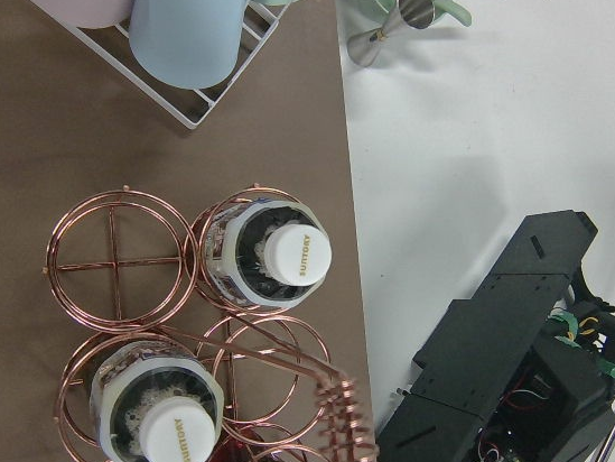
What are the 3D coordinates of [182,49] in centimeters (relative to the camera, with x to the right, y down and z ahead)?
(-7.9, -11.4, 33.5)

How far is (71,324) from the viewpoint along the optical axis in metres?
0.403

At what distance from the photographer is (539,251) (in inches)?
24.53

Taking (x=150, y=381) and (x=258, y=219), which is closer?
(x=150, y=381)

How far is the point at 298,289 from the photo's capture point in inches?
11.32

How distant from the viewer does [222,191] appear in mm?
460

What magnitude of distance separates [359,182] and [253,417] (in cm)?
30.6

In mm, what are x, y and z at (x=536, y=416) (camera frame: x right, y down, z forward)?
(232, 188, 518)

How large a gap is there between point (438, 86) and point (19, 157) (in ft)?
1.667

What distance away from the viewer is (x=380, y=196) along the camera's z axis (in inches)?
25.20

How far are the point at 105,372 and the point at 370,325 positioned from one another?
0.386m

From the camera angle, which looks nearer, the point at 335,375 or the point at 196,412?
the point at 335,375

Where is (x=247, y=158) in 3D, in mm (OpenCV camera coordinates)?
(-54, -65, 472)

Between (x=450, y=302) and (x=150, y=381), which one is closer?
(x=150, y=381)

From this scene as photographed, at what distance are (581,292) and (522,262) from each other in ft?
0.525

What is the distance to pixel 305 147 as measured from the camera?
49.5 centimetres

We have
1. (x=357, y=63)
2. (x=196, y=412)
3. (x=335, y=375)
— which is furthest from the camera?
(x=357, y=63)

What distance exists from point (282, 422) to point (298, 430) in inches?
0.63

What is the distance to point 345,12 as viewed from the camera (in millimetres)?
636

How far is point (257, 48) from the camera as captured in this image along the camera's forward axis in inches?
18.62

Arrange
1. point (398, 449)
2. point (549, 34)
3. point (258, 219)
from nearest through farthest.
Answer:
1. point (258, 219)
2. point (398, 449)
3. point (549, 34)

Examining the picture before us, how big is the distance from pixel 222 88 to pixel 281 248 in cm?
26.3

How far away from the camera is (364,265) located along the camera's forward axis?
24.43 inches
